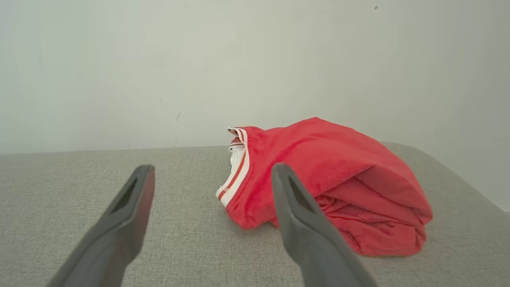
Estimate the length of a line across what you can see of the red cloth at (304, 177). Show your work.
Actual span ≈ 18.8 cm
Edges: (232, 162), (430, 205)
Span in pixels = sqrt((430 - 232)^2 + (205 - 162)^2) = 203 px
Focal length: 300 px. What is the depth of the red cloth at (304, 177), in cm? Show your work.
Distance = focal length * actual span / span in pixels = 300 * 18.8 / 203 = 27.8 cm
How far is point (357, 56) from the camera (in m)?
0.56
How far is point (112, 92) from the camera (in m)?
0.59
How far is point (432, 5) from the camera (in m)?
0.52
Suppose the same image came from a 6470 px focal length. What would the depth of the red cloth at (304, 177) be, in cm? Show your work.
Distance = focal length * actual span / span in pixels = 6470 * 18.8 / 203 = 599.2 cm
